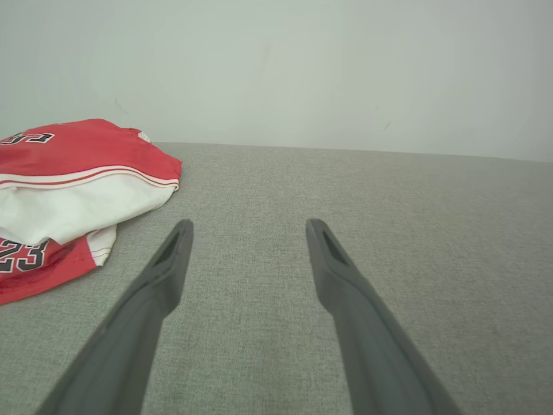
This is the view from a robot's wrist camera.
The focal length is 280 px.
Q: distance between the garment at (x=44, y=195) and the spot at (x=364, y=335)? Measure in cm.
28.4
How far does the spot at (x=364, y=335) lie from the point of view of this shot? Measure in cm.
6.6
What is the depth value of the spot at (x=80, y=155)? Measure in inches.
10.9
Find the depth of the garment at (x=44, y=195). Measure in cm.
22.7
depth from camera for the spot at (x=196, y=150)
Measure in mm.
421
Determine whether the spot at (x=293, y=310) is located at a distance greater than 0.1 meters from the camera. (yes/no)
yes
